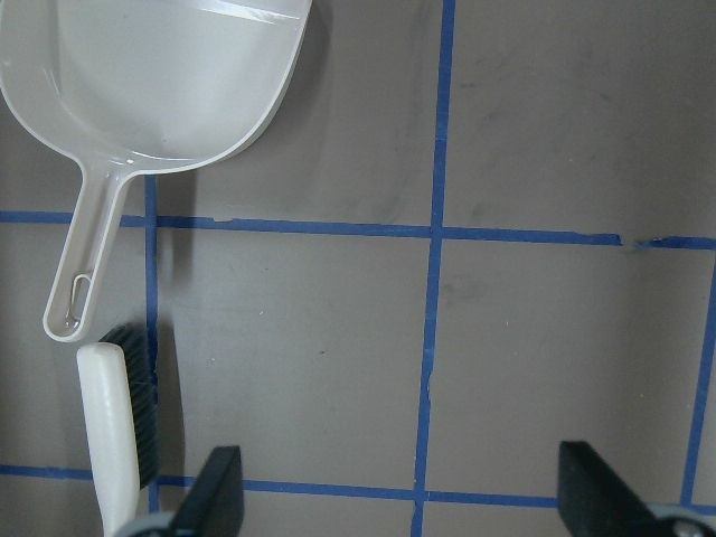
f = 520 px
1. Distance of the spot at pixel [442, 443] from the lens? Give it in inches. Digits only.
18.2
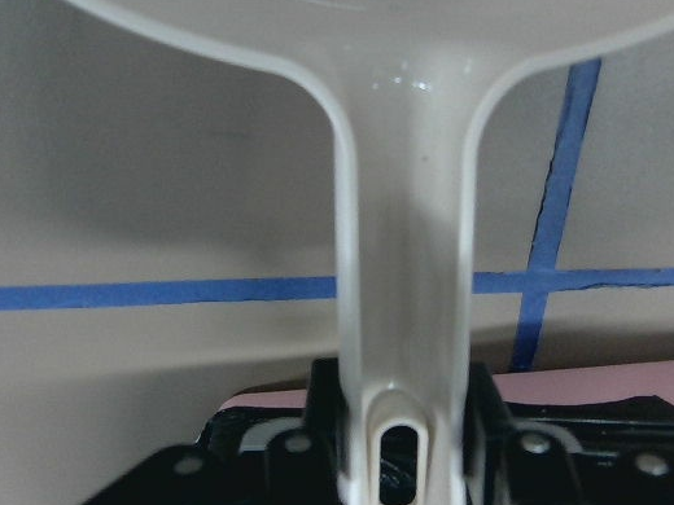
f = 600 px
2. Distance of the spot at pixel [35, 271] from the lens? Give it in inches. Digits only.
8.0
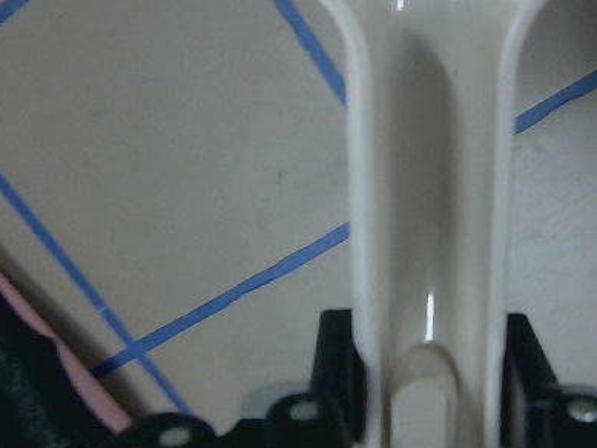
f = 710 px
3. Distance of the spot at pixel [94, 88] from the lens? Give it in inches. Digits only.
18.1
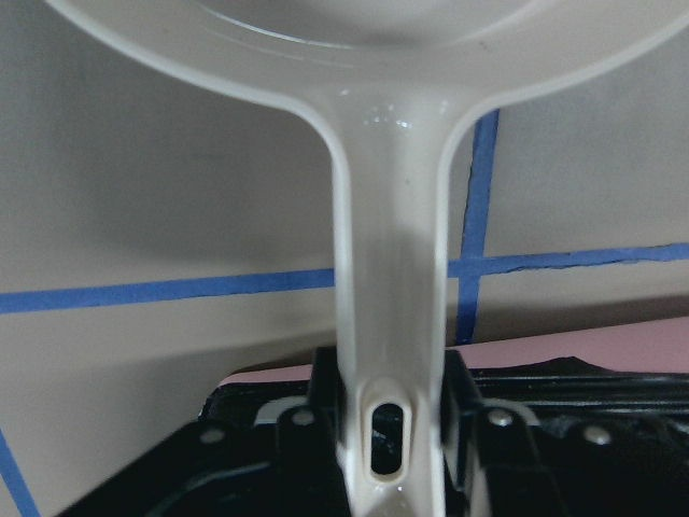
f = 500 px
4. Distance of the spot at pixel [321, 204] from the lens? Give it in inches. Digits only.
8.1
